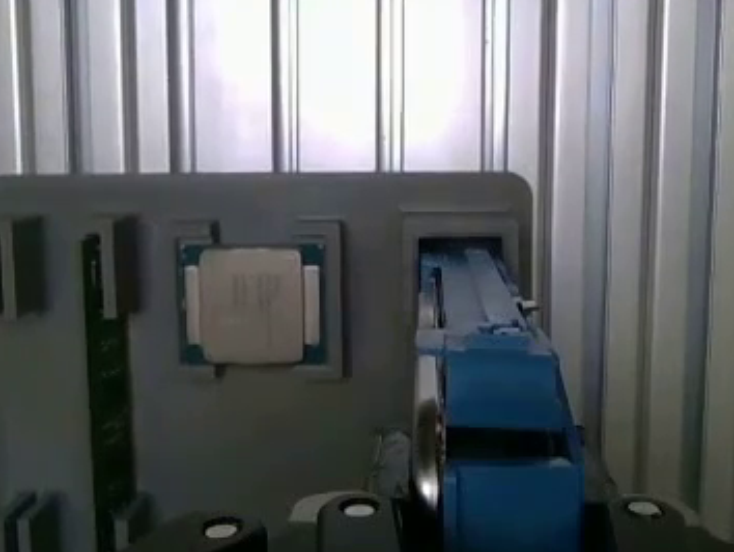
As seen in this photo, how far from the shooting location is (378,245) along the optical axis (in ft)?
1.000

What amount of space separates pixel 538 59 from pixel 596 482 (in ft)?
0.673

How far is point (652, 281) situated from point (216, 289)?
6.42 inches

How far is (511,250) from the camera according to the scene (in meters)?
0.289

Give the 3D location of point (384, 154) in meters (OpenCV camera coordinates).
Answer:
(0.007, -0.046, 0.307)

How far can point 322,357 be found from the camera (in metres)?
0.305

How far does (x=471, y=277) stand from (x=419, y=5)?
0.130 m

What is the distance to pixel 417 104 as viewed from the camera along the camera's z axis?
30.3cm

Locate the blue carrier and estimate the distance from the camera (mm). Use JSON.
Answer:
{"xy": [500, 492], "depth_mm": 122}

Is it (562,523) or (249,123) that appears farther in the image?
(249,123)

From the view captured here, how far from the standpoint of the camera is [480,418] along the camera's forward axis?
13.0 cm

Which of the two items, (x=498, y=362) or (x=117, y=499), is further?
(x=117, y=499)

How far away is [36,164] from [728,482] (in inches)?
11.63

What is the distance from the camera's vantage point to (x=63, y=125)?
314 mm

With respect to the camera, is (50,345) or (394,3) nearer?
(394,3)

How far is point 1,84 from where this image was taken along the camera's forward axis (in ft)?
1.027

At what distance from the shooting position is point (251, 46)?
0.997 feet

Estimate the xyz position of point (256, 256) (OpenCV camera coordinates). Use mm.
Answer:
(-39, -7, 296)
